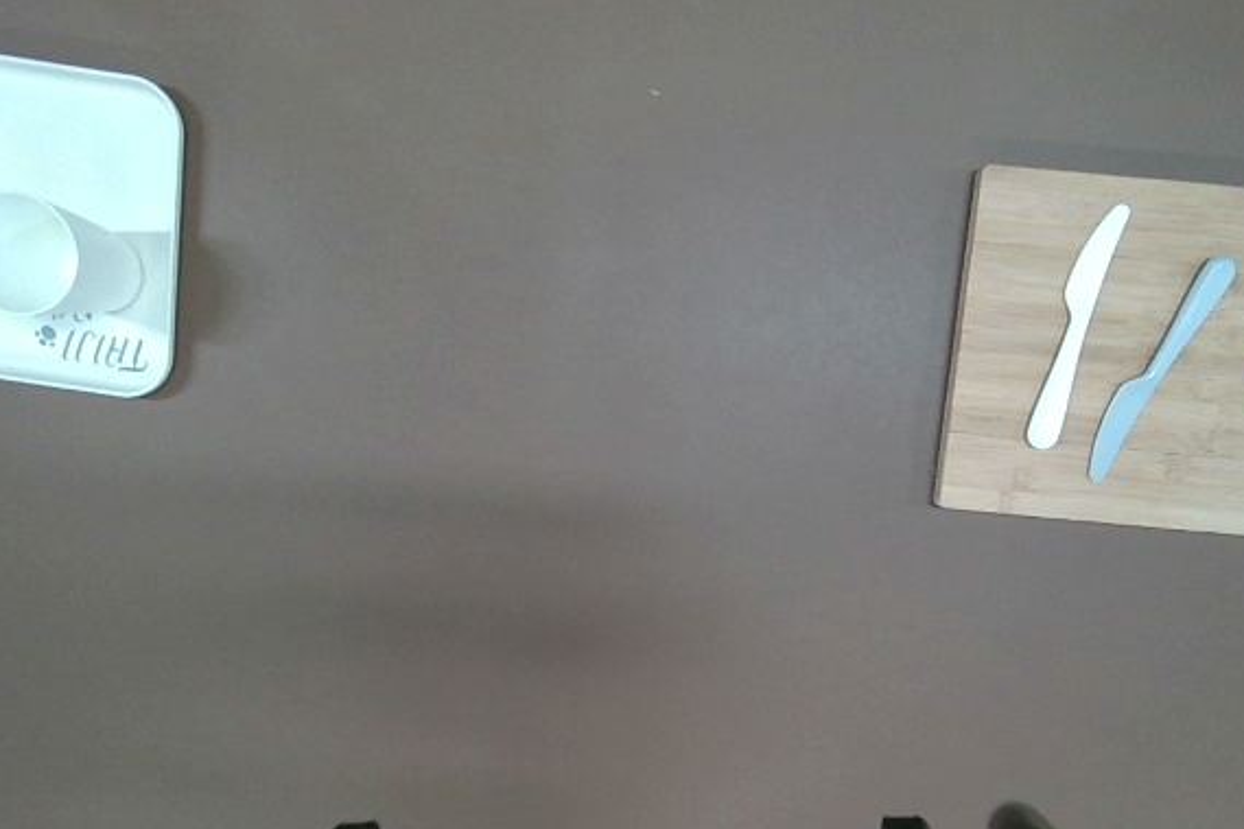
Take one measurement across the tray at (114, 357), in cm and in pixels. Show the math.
Physical span ≈ 22.1 cm
Opposite edges: (84, 68), (84, 390)
Apparent span = 390 - 68 = 322 px
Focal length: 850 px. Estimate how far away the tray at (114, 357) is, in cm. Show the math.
Depth = focal length * physical span / apparent span = 850 * 22.1 / 322 = 58.3 cm
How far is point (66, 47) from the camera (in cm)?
58.4
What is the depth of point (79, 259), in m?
0.580
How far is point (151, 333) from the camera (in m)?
0.611
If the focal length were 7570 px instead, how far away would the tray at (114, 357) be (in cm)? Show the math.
Depth = focal length * physical span / apparent span = 7570 * 22.1 / 322 = 519.6 cm
